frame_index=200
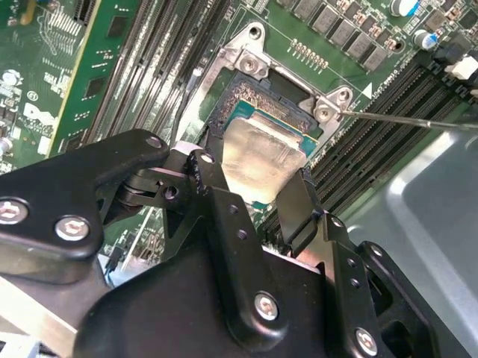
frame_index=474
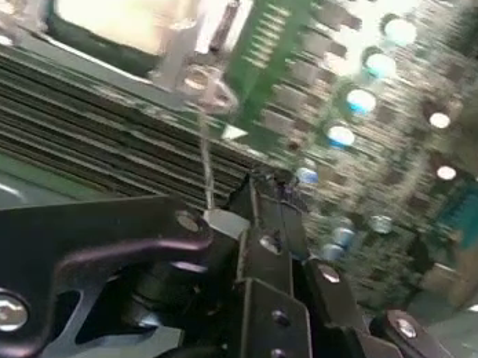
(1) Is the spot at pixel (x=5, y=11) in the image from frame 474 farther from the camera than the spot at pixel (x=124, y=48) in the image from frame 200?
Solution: yes
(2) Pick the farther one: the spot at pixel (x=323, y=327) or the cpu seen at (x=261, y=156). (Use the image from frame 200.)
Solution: the cpu seen at (x=261, y=156)
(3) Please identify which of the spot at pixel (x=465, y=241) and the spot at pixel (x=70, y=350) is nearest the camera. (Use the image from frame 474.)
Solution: the spot at pixel (x=70, y=350)
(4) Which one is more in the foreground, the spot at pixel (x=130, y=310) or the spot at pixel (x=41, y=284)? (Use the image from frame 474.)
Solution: the spot at pixel (x=41, y=284)
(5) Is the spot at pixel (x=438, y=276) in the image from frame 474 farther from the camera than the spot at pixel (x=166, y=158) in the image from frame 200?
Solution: yes
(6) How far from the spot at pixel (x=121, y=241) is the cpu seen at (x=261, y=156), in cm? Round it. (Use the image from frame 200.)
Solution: 13 cm
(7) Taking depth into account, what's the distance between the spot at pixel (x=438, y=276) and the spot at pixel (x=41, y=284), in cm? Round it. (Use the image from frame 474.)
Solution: 18 cm
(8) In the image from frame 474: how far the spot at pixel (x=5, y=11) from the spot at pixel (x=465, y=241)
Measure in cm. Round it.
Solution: 19 cm
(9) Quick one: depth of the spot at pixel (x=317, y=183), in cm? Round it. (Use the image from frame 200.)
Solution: 18 cm
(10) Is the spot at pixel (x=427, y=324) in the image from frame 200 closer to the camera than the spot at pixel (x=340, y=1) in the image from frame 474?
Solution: yes
